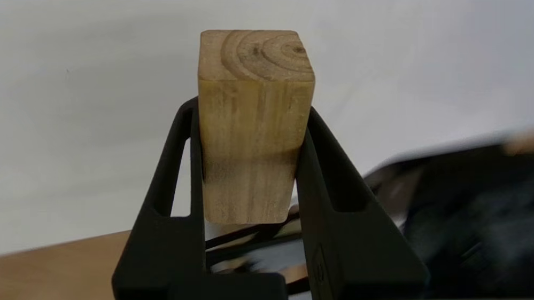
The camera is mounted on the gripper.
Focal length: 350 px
Width of the wooden block at (257, 79) please. Tell me briefly.
Just about 29 millimetres.

